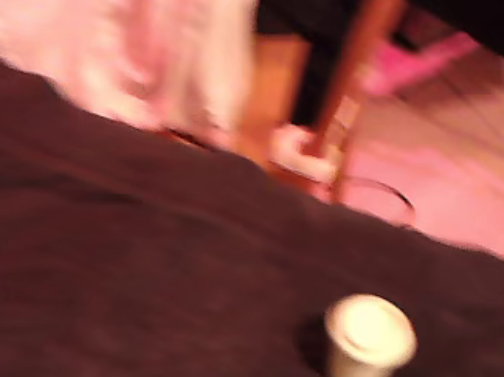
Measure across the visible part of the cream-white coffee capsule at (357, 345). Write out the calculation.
Physical size ~ 4.5 cm
Opposite edges: (329, 374), (396, 307)
Apparent size = sqrt((396 - 329)**2 + (374 - 307)**2) = 95 px
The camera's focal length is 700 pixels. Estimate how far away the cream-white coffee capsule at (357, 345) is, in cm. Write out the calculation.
Depth = focal length * physical size / apparent size = 700 * 4.5 / 95 = 33.2 cm
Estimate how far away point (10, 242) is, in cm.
38.1
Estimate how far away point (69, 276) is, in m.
0.365
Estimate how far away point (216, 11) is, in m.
0.530
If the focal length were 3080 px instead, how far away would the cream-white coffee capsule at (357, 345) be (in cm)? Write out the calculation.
Depth = focal length * physical size / apparent size = 3080 * 4.5 / 95 = 145.9 cm
